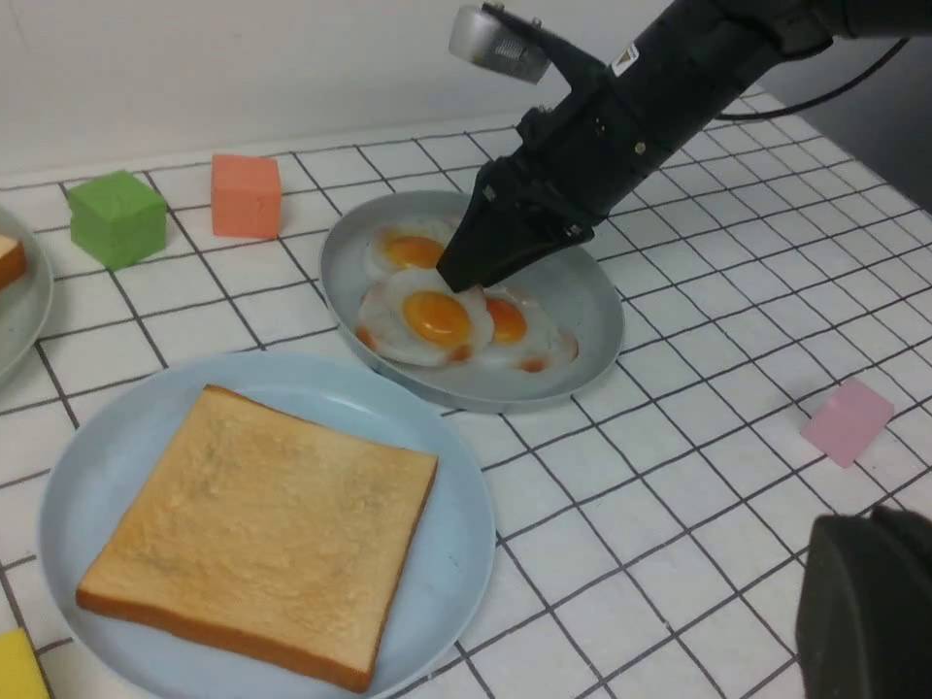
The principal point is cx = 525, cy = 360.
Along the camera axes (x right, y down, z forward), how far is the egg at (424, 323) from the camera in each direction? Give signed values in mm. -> (-64, -23, 540)
